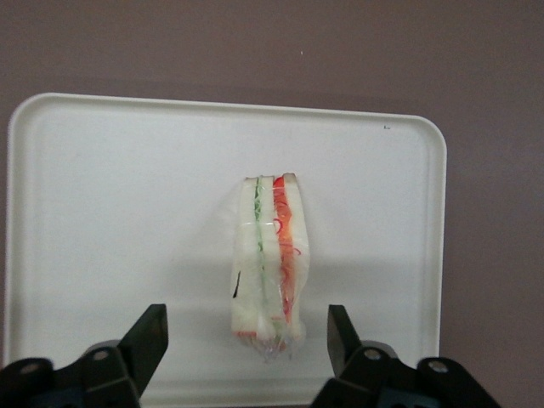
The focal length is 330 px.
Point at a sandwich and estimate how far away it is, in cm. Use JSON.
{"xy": [268, 264], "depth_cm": 22.8}
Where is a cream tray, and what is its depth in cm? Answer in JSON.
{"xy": [103, 213], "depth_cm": 28.2}
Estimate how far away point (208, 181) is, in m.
0.291
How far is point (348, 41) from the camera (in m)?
0.305
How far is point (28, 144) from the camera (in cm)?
27.3
